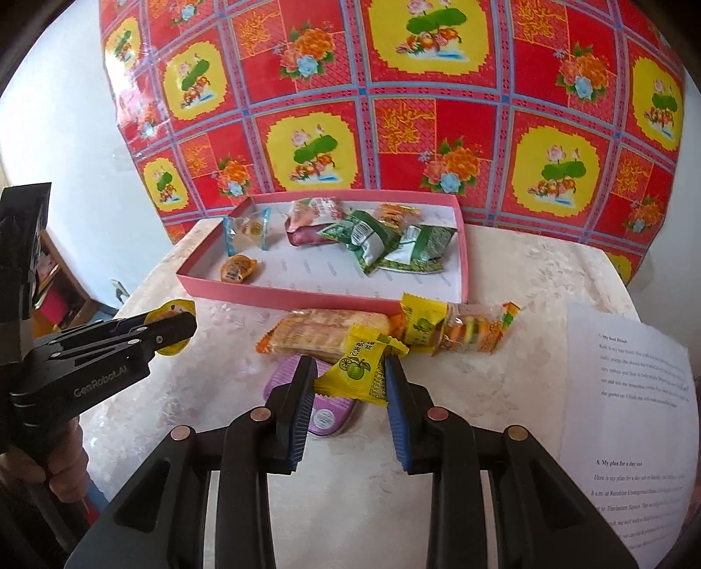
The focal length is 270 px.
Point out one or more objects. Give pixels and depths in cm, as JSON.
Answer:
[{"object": "yellow lime candy packet", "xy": [357, 371], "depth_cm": 11.5}, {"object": "striped candy pack", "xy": [466, 328], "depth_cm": 16.0}]

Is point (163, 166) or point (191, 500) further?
point (163, 166)

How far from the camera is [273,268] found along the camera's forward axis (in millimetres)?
274

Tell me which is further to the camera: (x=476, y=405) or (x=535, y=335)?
(x=535, y=335)

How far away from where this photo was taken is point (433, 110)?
218 millimetres

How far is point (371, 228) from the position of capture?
243mm

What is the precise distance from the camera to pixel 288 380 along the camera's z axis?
0.164 m

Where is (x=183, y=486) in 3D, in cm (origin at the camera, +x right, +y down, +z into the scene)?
(-4.1, 4.8, 4.4)

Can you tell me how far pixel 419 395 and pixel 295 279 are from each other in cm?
19.2

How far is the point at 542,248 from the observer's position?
24.8 cm

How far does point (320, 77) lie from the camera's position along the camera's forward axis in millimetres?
216

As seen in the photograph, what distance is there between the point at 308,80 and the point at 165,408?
1.138ft

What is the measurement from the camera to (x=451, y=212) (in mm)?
286

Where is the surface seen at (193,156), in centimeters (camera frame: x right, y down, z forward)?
(-23.6, -20.6, 31.5)

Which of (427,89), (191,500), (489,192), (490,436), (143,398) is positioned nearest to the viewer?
(191,500)

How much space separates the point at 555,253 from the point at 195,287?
395 millimetres

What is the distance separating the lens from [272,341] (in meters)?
0.190
